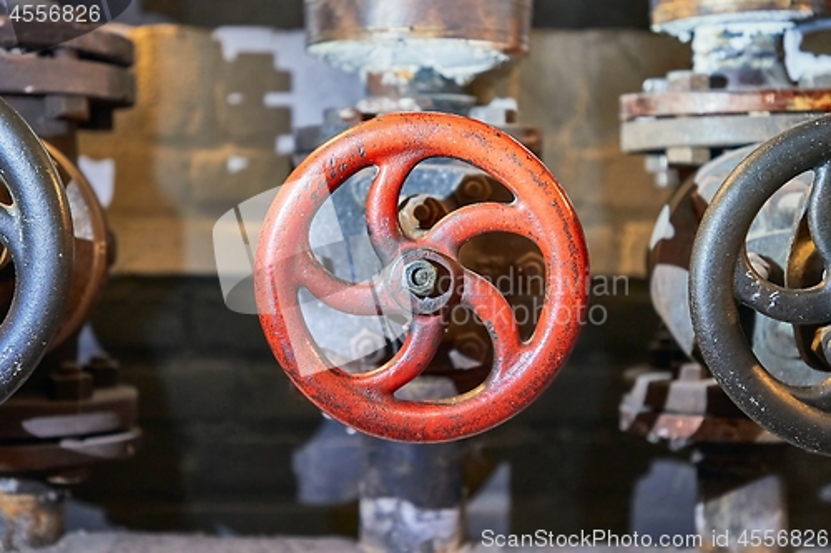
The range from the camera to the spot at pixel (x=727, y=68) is 1.4 meters.
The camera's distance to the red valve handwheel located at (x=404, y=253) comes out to 1.2 meters.
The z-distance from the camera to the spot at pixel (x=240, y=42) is 1.7 meters.
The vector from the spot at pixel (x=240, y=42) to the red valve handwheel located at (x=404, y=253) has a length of 0.6 meters.
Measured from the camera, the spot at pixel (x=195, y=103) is 1.7 meters away.
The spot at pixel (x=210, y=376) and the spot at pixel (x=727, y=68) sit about 0.7 meters from each other.
